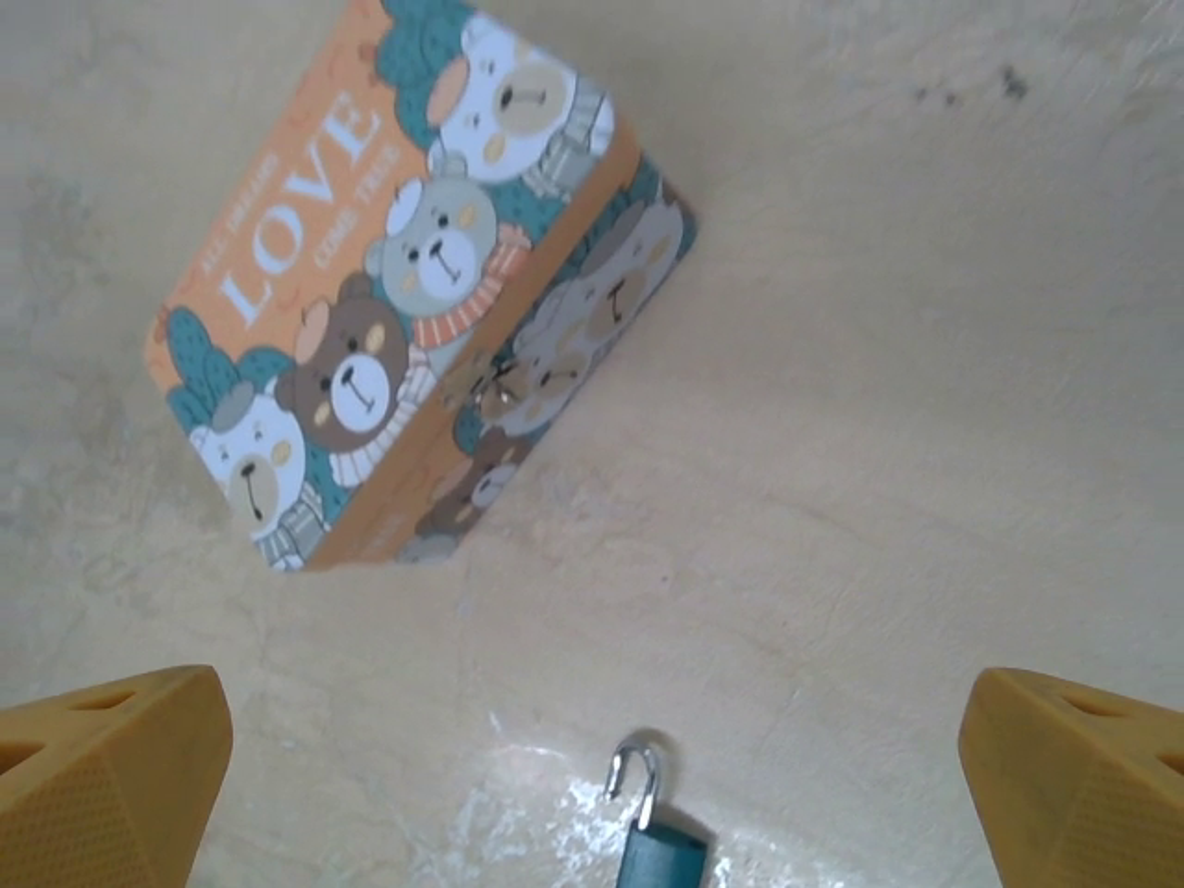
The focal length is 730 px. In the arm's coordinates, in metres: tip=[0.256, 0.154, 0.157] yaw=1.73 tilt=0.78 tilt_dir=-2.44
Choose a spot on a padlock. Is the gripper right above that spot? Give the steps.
Padlock: at (657, 853)
Spot straight below the gripper: (817, 638)
Offset right in the picture ≈ -0.050 m
Offset up in the picture ≈ -0.065 m
Picture right, in the arm's axes = (cos(yaw), sin(yaw)) = (cos(1.73), sin(1.73)) = (-0.159, 0.987)
Picture up, in the arm's axes = (-sin(yaw), cos(yaw)) = (-0.987, -0.159)
Move = offset right * picture right + offset up * picture up = -0.050 * (-0.159, 0.987) + (-0.065) * (-0.987, -0.159) = (0.072, -0.039) m
Target = tip + move = (0.256, 0.154) + (0.072, -0.039) = (0.328, 0.115) m
Length of the move = sqrt(0.072^2 + (-0.039)^2) = 0.082 m
Lined up (within 0.02 m)? 0.082 >= 0.02, so no
